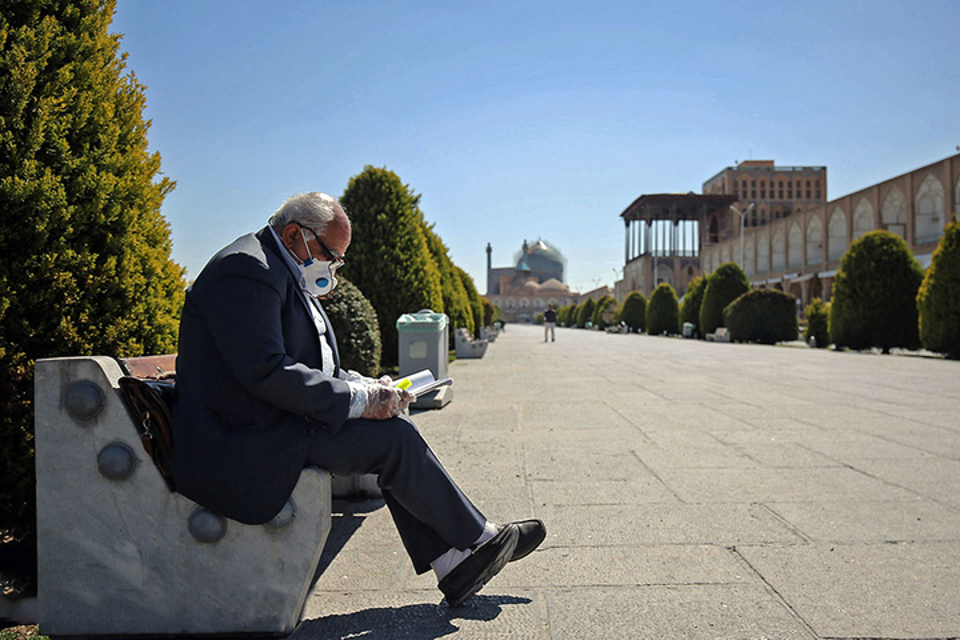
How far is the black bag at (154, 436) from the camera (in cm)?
205.6
